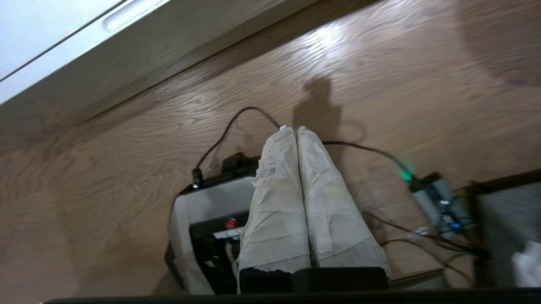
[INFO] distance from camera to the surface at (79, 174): 44.6 inches
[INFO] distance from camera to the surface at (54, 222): 49.7 inches
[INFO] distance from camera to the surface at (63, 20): 10.5 inches
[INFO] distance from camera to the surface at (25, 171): 46.1 inches
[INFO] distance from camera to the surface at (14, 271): 56.9 inches
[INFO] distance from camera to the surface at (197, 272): 32.8 inches
